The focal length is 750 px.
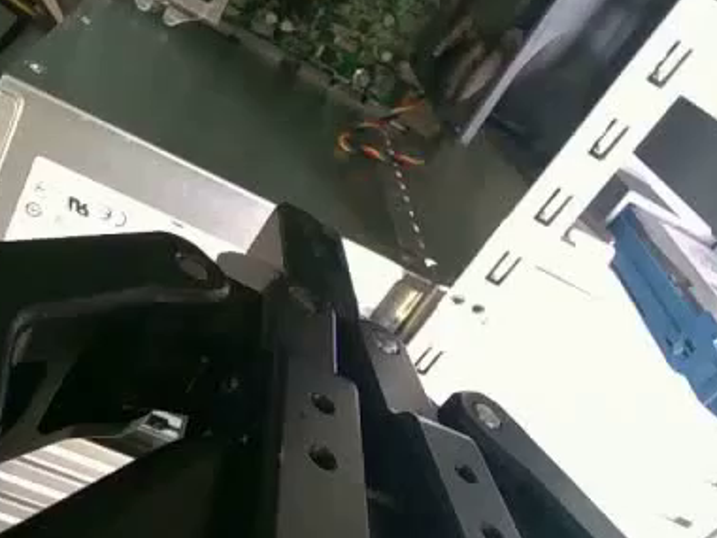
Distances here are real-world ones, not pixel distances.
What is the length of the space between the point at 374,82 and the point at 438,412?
0.254 meters

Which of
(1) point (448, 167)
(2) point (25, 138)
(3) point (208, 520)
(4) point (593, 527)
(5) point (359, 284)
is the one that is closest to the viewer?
(3) point (208, 520)

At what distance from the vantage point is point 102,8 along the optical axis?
274mm

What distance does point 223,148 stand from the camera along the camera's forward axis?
0.758ft

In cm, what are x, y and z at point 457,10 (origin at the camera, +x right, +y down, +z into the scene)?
(3.4, -9.1, 26.8)

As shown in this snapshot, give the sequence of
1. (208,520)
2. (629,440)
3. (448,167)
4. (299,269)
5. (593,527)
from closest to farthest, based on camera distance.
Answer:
(208,520) → (593,527) → (299,269) → (448,167) → (629,440)

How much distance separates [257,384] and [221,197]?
12.8 cm

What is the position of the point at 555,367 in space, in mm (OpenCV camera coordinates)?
(117, 59, 464)

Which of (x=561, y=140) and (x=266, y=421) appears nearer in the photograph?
(x=266, y=421)

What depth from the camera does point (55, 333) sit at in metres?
0.085

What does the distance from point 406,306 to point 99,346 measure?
15.0 cm

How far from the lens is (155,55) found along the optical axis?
0.866ft

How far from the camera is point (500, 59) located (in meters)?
0.212

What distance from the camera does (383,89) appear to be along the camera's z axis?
0.348 m

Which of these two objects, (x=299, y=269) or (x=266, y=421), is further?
(x=299, y=269)

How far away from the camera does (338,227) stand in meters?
0.229

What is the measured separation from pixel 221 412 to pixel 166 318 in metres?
0.015

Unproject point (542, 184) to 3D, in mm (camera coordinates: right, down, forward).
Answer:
(48, -23, 204)

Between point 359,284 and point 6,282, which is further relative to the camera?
point 359,284

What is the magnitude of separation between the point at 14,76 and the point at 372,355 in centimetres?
13.8

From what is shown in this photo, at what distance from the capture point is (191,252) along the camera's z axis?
113 mm

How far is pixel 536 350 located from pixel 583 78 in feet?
0.895

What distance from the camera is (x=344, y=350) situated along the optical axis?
121 mm
